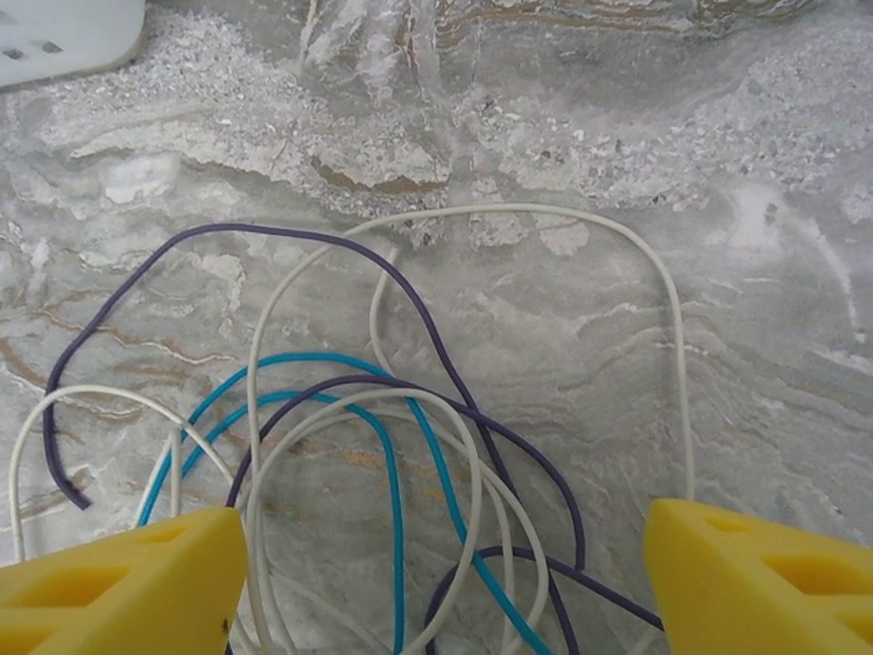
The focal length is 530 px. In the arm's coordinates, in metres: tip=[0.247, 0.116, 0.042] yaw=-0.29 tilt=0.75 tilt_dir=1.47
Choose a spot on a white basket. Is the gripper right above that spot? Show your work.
White basket: at (49, 37)
Spot straight below the gripper: (465, 519)
Gap right in the image ≈ -0.107 m
Gap up in the image ≈ 0.128 m
Image right, in the arm's axes = (cos(yaw), sin(yaw)) = (cos(-0.29), sin(-0.29)) = (0.958, -0.286)
Image up, in the arm's axes = (-sin(yaw), cos(yaw)) = (0.286, 0.958)
Move = gap right × image right + gap up × image up = -0.107 × (0.958, -0.286) + 0.128 × (0.286, 0.958) = (-0.066, 0.153) m
Goal = tip + move = (0.247, 0.116) + (-0.066, 0.153) = (0.181, 0.269) m
Distance to move = √((-0.066)² + 0.153²) = 0.167 m
Lined up (within 0.02 m)? 0.167 ≥ 0.02, so no
